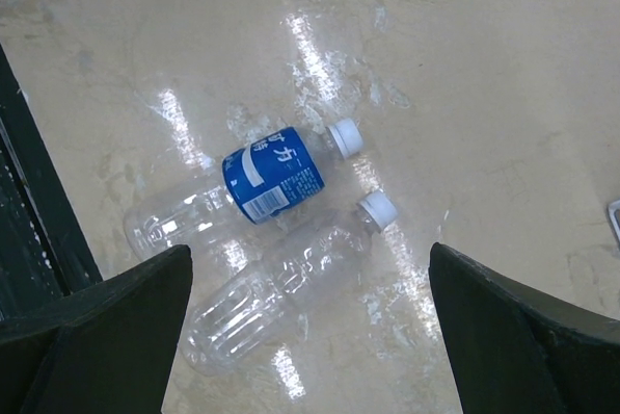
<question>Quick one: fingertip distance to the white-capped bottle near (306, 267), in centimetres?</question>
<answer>About 19.9 centimeters.</answer>
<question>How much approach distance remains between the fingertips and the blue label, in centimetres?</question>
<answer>About 14.1 centimeters.</answer>
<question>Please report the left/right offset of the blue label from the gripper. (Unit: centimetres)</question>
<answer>3.2 centimeters left.</answer>
